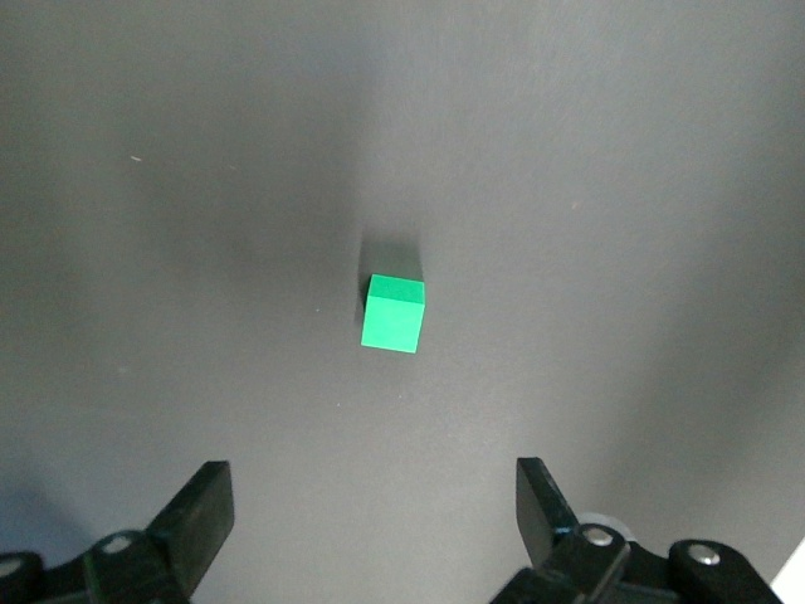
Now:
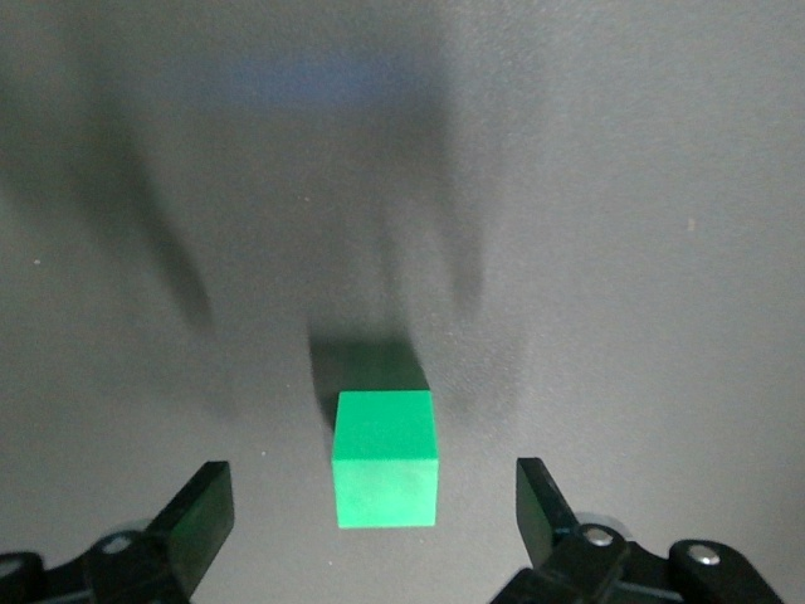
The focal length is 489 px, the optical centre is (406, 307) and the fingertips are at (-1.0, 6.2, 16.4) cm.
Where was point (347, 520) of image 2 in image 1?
[367, 340]
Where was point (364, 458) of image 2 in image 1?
[384, 297]
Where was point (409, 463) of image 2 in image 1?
[408, 304]
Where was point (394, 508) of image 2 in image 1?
[395, 336]
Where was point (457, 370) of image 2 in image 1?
[441, 268]
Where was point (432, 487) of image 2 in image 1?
[418, 323]
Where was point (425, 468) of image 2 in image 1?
[416, 308]
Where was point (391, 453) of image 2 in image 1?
[399, 298]
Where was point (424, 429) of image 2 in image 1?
[418, 291]
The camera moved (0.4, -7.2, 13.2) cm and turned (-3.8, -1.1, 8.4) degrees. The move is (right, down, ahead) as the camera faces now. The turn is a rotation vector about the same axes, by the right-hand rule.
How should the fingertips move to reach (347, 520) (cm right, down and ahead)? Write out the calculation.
In image 1: (367, 340)
Lens distortion: small
Corrected for the turn = (367, 340) rotated by (3.8, 1.1, -8.4) degrees = (379, 312)
Shift in y = 312 - 520 = -208 px
Pixels from centre = 312 - 307 = 5 px
Depth = (focal length * move down - pixels from centre * move ahead) / shift = (489 * (-7.2) - 5 * 13.2) / (-208) = (-3520.8 - 66) / (-208) = -3586.8 / (-208) = 17.2 cm
Right of the camera = (x - centre x) * depth / focal length = (347 - 406) * 17.2 / 489 = -2.1 cm
Down from the camera = (y - centre y) * depth / focal length = (520 - 307) * 17.2 / 489 = 7.5 cm
From the fingertips = (right, down, depth) - fingertips = (-2.1, 7.5, 17.2) - (-1.0, 6.2, 16.4) = (-1.1, 1.3, 0.8) cm
Between the fingers? maybe
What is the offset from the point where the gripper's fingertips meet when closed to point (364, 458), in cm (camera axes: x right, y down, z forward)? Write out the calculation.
In image 1: (384, 297)
Lens distortion: small
Corrected for the turn = (384, 297) rotated by (3.8, 1.1, -8.4) degrees = (390, 267)
Shift in y = 267 - 458 = -191 px
Pixels from centre = 267 - 307 = -40 px
Depth = (focal length * move down - pixels from centre * move ahead) / shift = (489 * (-7.2) - (-40) * 13.2) / (-191) = (-3520.8 - (-528)) / (-191) = -2992.8 / (-191) = 15.7 cm
Right of the camera = (x - centre x) * depth / focal length = (364 - 406) * 15.7 / 489 = -1.3 cm
Down from the camera = (y - centre y) * depth / focal length = (458 - 307) * 15.7 / 489 = 4.8 cm
From the fingertips = (right, down, depth) - fingertips = (-1.3, 4.8, 15.7) - (-1.0, 6.2, 16.4) = (-0.3, -1.4, -0.7) cm
Between the fingers? maybe
